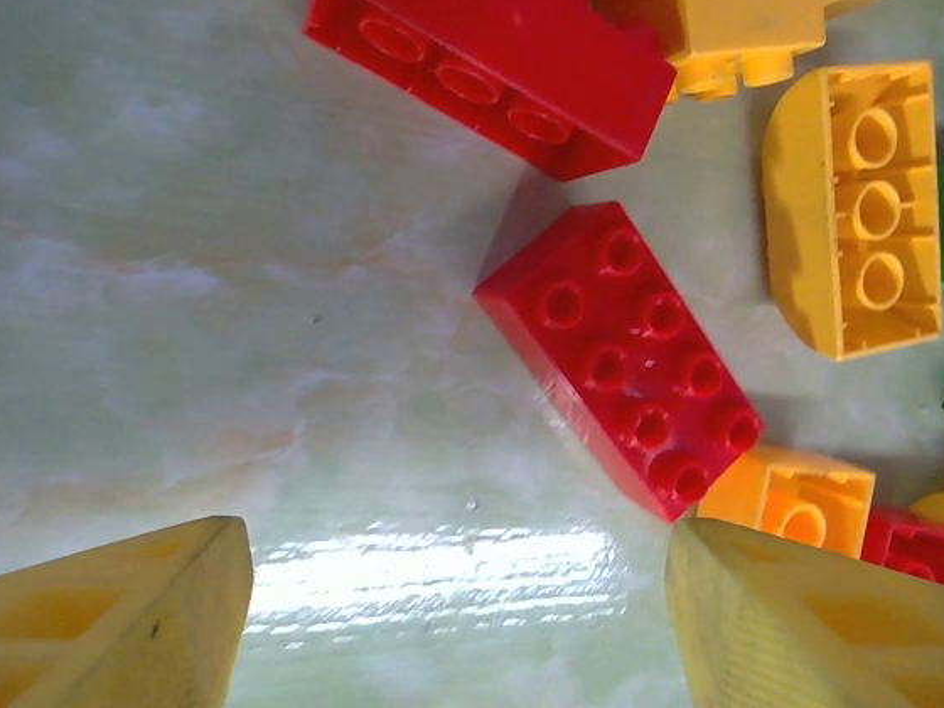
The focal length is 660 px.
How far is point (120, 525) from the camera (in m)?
0.13
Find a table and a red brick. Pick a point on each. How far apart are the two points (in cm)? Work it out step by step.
Table: at (130, 235), depth ~ 12.4 cm
Red brick: at (622, 354), depth ~ 13.1 cm
Offset in the image plane ~ 9.7 cm
Depth offset = 13.1 - 12.4 = 0.7 cm
Straight-line distance = sqrt(offset in the image plane**2 + depth offset**2) = sqrt(9.7**2 + 0.7**2) = 9.7 cm
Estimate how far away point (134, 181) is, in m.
0.12
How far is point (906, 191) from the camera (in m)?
0.15
